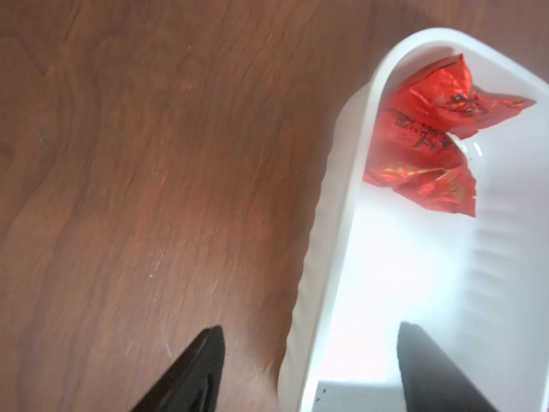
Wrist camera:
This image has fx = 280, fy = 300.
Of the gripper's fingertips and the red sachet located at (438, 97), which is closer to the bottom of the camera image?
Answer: the gripper's fingertips
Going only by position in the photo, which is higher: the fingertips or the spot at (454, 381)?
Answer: the fingertips
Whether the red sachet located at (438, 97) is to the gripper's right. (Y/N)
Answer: Y
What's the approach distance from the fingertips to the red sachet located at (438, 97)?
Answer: 98 millimeters
